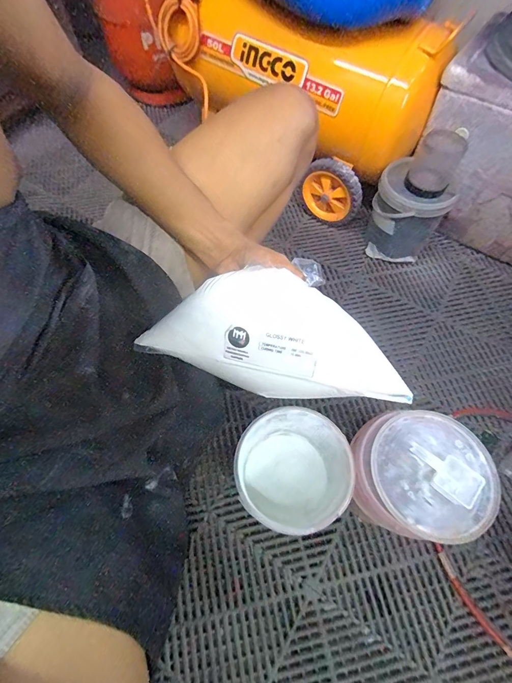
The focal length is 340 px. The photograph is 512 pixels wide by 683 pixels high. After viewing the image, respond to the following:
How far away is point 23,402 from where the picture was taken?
0.303 meters

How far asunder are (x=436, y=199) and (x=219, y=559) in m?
0.763

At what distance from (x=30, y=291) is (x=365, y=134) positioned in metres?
0.758

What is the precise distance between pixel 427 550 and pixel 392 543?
56mm

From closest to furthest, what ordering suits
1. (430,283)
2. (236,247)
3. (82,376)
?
(82,376)
(236,247)
(430,283)

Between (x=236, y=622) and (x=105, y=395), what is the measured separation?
1.361 ft

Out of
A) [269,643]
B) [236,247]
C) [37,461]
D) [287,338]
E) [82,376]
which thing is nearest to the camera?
[287,338]

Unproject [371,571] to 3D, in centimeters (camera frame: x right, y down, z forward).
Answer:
(18.3, 36.3, 53.3)

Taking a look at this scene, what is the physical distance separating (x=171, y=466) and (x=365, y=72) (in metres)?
0.826

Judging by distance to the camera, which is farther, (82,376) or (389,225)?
(389,225)

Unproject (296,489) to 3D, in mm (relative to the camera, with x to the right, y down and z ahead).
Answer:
(68, 249, 567)

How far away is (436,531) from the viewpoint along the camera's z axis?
1.308ft

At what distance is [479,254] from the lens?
2.706 ft

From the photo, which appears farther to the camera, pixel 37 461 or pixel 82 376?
pixel 82 376

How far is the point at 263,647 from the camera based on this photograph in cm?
49.4

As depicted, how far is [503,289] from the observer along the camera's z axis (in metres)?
0.777

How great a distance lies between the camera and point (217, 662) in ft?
1.592

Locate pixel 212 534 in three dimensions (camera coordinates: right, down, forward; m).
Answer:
(-0.071, 0.318, 0.557)

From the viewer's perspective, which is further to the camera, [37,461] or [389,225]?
[389,225]

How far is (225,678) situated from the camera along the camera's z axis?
18.81 inches

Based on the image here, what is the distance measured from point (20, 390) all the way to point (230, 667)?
1.613 feet

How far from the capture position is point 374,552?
54.7 centimetres

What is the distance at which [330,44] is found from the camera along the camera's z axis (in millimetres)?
669
